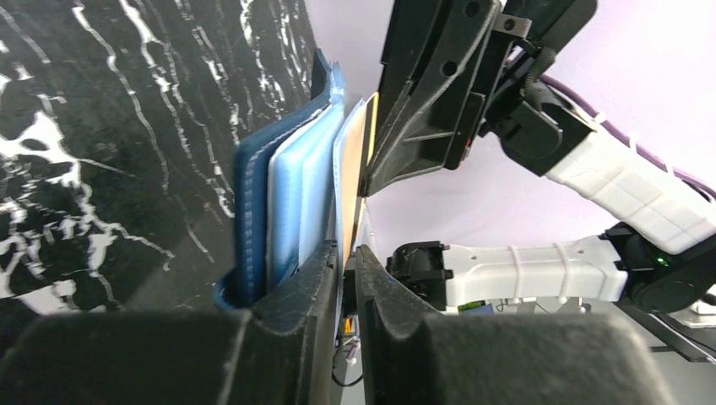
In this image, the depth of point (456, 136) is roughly 231 millimetres.
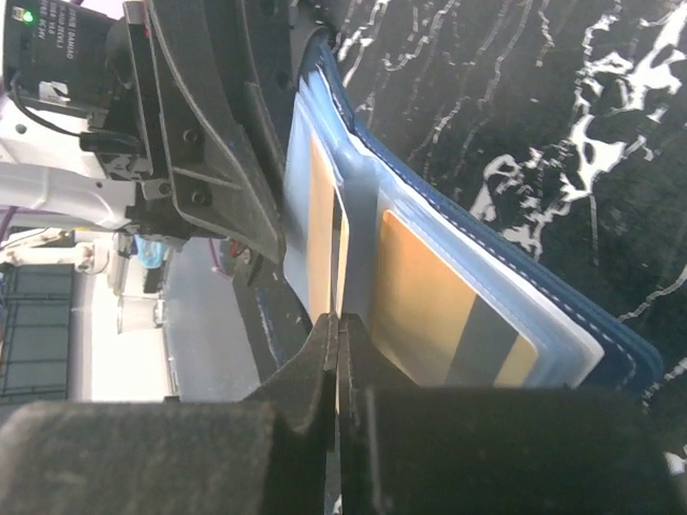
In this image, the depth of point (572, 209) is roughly 207 millimetres.
